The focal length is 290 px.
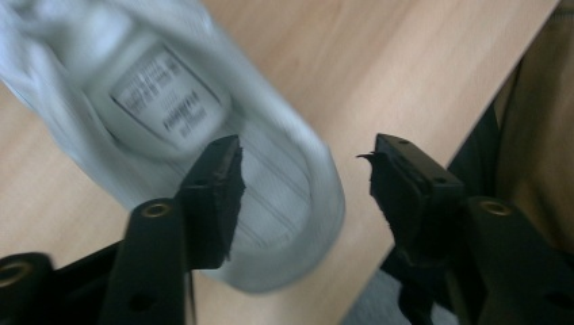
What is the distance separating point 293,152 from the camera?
0.19m

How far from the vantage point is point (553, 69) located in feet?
0.76

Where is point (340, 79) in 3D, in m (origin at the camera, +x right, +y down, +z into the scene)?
(0.038, -0.057, 0.200)

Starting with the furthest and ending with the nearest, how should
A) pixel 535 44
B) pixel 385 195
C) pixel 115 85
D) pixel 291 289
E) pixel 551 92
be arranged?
pixel 535 44 → pixel 551 92 → pixel 291 289 → pixel 115 85 → pixel 385 195

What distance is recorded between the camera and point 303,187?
0.19 metres

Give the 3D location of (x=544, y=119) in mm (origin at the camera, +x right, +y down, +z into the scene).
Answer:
(201, -32, 225)

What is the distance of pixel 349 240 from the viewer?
19.9 centimetres

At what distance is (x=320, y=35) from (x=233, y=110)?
8.0cm

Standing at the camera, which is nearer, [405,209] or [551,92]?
[405,209]

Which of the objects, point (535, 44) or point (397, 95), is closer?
point (397, 95)

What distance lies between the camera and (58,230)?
0.610 feet

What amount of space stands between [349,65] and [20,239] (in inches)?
9.51

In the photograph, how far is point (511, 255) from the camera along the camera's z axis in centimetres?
5.6

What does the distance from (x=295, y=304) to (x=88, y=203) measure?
0.15 meters

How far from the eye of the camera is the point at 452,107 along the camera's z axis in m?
0.21

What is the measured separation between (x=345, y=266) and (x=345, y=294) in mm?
19

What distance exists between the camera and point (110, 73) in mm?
155

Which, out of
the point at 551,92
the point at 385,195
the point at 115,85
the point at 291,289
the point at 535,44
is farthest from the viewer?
the point at 535,44

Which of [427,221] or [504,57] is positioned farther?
[504,57]

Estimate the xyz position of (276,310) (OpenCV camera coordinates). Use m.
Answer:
(-0.006, 0.099, 0.194)

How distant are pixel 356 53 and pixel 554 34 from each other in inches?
7.09

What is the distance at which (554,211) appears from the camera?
0.700 ft

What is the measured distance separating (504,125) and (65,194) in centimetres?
35.3
